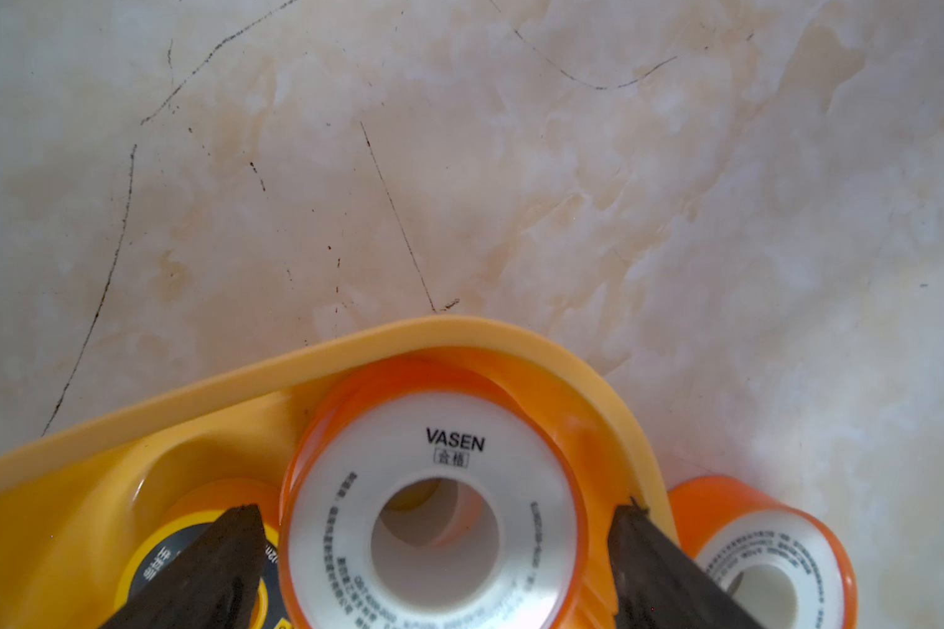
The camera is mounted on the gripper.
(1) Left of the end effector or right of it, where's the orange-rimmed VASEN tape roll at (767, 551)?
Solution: I'm going with right.
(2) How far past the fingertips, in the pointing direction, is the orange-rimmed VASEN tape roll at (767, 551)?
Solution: 1.0 in along the approach axis.
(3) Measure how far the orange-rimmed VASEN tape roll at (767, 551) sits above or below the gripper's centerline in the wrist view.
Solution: Nudge it 1.8 in down.
